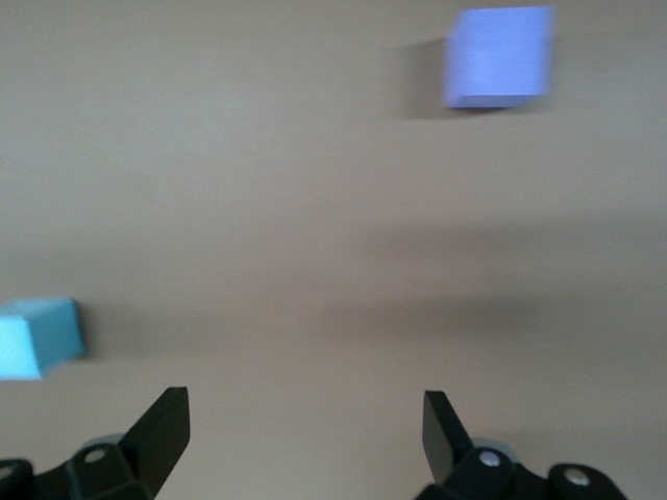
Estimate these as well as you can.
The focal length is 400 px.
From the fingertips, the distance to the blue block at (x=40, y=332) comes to 345 millimetres.
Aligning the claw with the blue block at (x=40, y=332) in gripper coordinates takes 267 millimetres to the left and 42 millimetres down.
